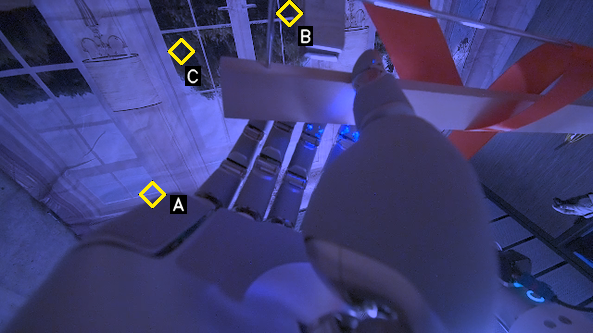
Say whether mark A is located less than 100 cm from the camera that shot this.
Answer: yes
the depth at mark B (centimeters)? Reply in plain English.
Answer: Mark B sits about 50 cm away.
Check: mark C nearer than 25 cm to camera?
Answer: no
